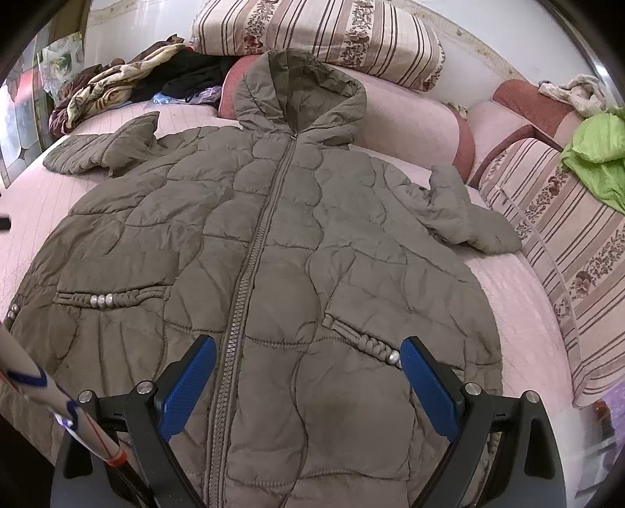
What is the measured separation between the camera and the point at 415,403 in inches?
5.95

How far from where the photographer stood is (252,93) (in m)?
0.37

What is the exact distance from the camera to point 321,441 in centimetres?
12.1

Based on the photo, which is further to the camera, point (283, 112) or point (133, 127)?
point (283, 112)

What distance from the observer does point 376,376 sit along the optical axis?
0.16m

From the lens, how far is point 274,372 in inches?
5.68

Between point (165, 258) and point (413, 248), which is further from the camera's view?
point (413, 248)

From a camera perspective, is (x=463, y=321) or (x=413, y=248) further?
(x=413, y=248)

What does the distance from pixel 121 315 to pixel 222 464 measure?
0.13m

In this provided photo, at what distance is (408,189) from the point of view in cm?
38.0

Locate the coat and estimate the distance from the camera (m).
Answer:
(273, 273), 0.197 m

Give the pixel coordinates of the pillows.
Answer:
(320, 35)

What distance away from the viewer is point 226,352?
0.486 ft

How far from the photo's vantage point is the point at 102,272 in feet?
0.50

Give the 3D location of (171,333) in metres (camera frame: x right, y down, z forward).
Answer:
(-0.093, 0.044, 0.140)

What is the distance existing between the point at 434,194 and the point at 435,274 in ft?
0.58

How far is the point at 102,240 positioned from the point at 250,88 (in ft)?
1.29

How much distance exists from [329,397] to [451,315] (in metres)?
0.15

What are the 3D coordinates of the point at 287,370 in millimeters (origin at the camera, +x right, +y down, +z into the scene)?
(-14, 65, 147)
